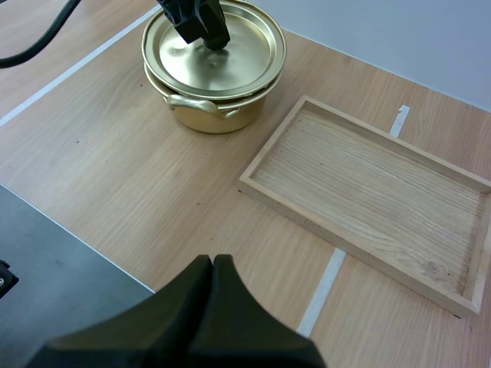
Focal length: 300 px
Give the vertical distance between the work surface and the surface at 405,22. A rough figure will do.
Approx. 0.08 m
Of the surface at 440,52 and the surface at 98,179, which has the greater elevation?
The surface at 440,52
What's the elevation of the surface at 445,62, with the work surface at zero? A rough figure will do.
Approx. 0.04 m
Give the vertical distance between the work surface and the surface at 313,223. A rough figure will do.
Approx. 0.02 m
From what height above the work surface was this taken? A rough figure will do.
Approx. 0.30 m
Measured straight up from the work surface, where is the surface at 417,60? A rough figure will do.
Approx. 0.03 m
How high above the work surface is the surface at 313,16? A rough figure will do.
Approx. 0.04 m
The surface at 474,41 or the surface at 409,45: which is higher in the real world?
The surface at 474,41
